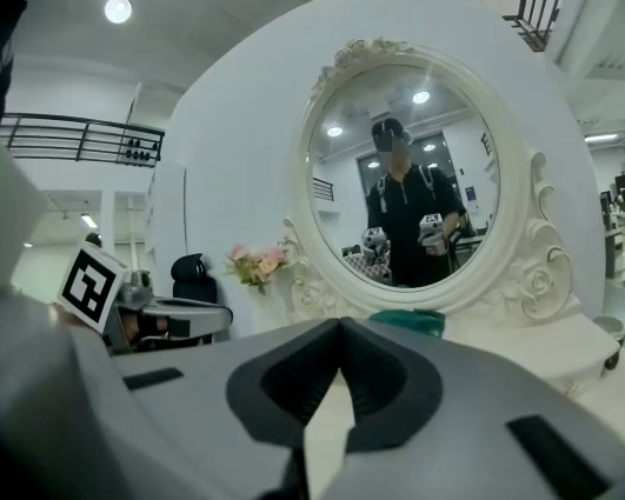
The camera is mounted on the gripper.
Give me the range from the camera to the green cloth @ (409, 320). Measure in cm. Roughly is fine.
Close to 29 centimeters.
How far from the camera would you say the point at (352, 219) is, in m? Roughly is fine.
The point at (352, 219) sits about 0.44 meters away.
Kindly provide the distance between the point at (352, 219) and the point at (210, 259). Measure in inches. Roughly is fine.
The distance is about 34 inches.
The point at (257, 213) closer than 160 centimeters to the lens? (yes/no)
yes
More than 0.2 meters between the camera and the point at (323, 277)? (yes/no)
yes
